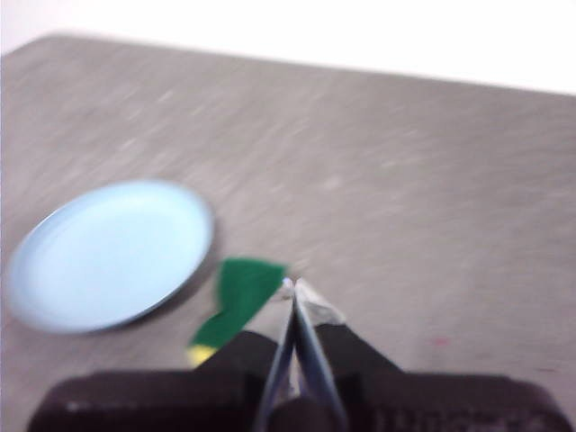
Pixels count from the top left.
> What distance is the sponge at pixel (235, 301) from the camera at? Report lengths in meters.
That's 0.369 meters.
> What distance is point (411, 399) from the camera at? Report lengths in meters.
That's 0.054 meters.
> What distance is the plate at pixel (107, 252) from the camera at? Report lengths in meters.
That's 0.447 meters.
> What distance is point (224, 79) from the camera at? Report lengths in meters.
That's 0.752 meters.
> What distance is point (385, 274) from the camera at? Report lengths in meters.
That's 0.426 meters.
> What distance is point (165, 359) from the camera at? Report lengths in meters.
That's 0.365 meters.
